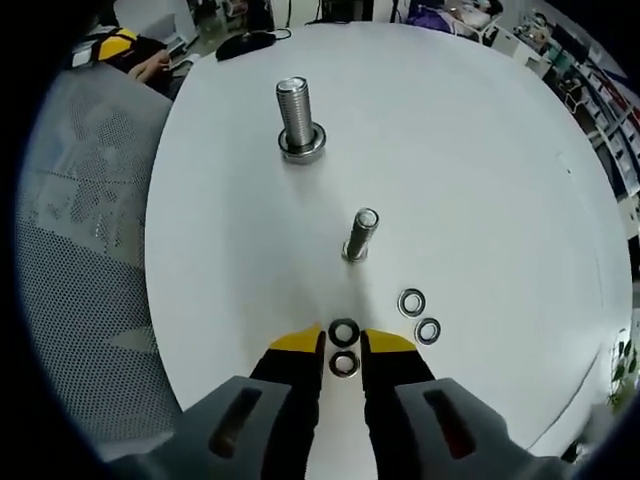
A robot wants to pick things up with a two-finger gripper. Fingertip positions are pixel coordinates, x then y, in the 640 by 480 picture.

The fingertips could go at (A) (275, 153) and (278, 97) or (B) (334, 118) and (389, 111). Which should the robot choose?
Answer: A

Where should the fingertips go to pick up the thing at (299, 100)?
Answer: [[267, 126], [327, 114]]

